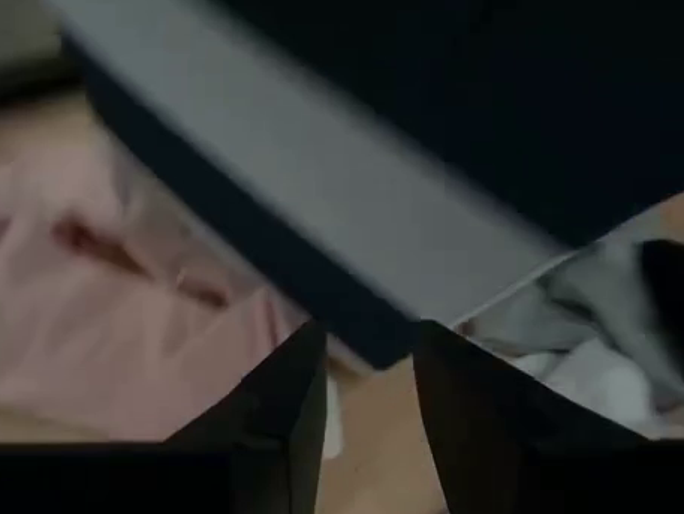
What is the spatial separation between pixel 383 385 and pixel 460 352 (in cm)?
16.2

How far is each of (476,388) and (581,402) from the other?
0.200 m

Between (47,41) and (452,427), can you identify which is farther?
(47,41)

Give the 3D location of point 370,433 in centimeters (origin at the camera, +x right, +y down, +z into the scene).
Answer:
(1.3, 8.4, 22.9)

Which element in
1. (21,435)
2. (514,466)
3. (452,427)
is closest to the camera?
(514,466)

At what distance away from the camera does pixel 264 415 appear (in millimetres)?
64

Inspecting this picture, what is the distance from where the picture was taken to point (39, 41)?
1.027 feet

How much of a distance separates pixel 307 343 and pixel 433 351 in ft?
0.077

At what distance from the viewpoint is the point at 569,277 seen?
289 millimetres

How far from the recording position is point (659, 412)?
0.246m

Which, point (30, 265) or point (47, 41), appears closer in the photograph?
point (30, 265)

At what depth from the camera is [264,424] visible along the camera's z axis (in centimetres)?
6.2

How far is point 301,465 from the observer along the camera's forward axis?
68mm

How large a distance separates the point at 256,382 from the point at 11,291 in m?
0.210

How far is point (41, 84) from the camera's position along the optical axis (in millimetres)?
298

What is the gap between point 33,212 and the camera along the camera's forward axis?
0.250 meters

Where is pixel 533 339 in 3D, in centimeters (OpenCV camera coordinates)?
(10.5, 4.5, 26.7)

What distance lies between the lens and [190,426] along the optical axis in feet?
0.204

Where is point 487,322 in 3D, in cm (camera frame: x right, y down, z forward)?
(7.9, 3.6, 26.5)

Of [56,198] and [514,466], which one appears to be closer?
[514,466]

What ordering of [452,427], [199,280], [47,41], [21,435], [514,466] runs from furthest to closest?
[47,41], [199,280], [21,435], [452,427], [514,466]

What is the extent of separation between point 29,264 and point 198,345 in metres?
0.094

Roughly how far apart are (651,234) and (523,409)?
0.305m
